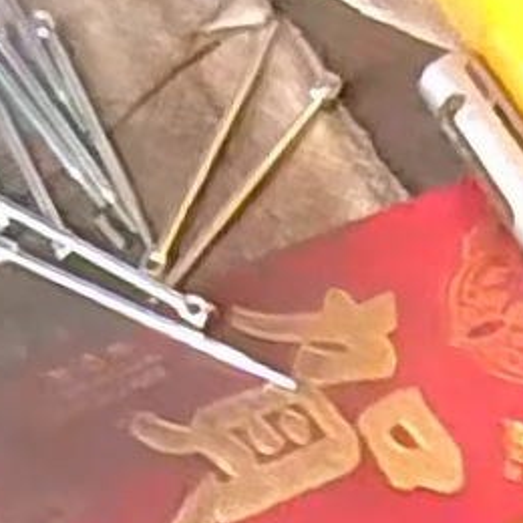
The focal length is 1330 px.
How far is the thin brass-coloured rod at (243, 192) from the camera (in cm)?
33.4
